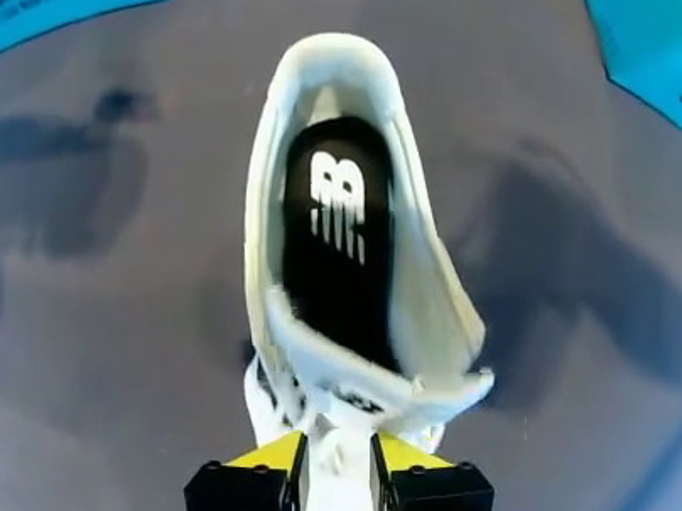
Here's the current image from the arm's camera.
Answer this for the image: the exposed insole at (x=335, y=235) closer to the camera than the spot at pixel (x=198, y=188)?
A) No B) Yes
B) Yes
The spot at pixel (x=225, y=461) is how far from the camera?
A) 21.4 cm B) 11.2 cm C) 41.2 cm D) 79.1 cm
A) 21.4 cm
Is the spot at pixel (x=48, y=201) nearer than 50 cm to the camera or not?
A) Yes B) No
A) Yes
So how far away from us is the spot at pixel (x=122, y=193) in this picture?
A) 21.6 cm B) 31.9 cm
A) 21.6 cm
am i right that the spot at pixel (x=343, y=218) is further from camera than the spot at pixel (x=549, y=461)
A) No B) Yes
A) No
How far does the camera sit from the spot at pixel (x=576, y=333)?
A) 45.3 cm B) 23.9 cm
B) 23.9 cm
